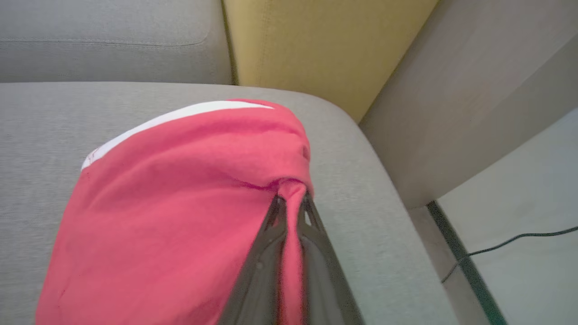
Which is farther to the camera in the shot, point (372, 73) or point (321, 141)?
point (372, 73)

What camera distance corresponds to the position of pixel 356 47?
14.75 inches

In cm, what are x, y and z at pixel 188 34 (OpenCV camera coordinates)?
(-18.8, -27.3, 40.6)

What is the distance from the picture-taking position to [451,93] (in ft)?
1.252

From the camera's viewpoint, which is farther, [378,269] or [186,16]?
[186,16]

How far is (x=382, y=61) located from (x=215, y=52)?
31.9 cm

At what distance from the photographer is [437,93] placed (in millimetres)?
404

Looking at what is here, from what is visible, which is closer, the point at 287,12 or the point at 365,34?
the point at 287,12

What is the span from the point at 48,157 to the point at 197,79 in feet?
0.951

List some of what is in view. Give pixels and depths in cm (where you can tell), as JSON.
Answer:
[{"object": "grey cushion", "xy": [41, 117], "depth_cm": 21.0}, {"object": "cable", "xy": [519, 236]}, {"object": "garment", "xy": [180, 189]}]

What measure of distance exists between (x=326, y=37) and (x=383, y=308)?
1.217ft

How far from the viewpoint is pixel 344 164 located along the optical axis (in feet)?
0.909

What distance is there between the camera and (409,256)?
0.226 metres

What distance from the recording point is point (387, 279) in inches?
7.96

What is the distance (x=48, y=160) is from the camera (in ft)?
0.596

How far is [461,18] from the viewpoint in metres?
0.345

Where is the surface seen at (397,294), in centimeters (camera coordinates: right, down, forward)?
(9.6, 10.2, 19.6)

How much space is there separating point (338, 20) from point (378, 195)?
0.887 ft
